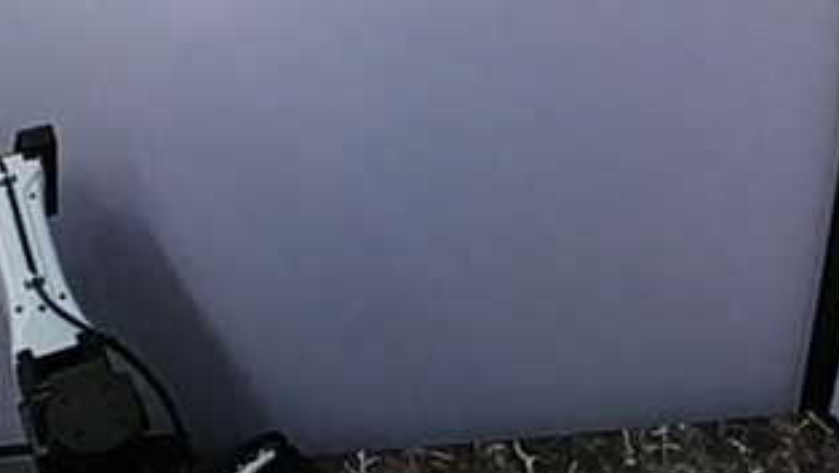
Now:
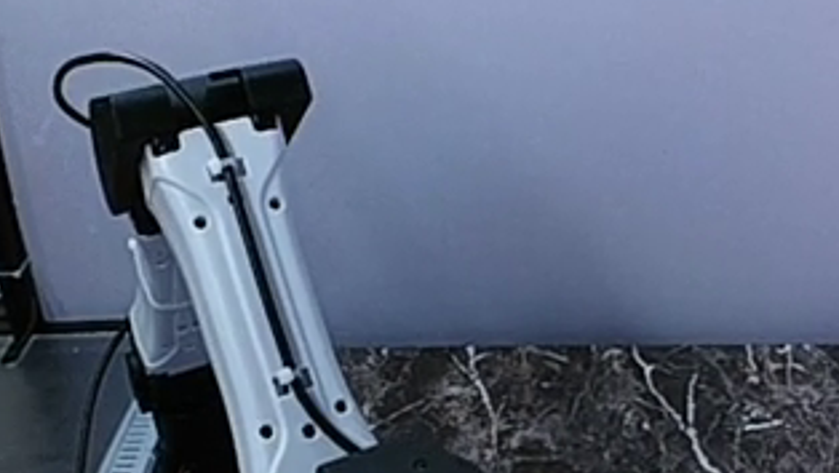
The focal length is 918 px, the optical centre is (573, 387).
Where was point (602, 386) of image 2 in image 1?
out of view
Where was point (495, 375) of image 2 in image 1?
out of view
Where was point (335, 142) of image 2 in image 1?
[220, 266]
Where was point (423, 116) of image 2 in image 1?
[300, 236]
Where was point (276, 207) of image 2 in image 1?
moved
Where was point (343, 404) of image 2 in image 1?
moved
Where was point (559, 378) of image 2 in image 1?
out of view
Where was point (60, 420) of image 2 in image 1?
out of view
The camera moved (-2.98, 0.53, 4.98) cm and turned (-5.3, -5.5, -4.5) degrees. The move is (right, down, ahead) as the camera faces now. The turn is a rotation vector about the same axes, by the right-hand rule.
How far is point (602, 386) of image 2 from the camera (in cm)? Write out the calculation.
In image 1: out of view, so can't triangulate
Estimated depth ≈ 85.6 cm
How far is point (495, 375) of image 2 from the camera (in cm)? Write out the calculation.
In image 1: out of view, so can't triangulate
Estimated depth ≈ 86.1 cm
